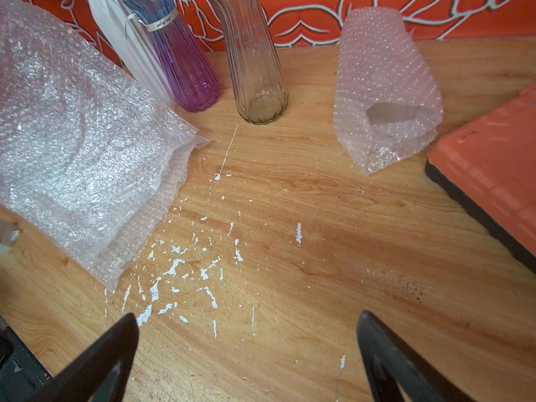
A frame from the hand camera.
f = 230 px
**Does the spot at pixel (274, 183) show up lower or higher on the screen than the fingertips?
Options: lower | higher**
higher

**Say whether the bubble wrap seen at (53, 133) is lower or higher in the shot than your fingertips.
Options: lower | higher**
higher

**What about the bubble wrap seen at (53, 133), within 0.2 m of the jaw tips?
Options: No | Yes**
No

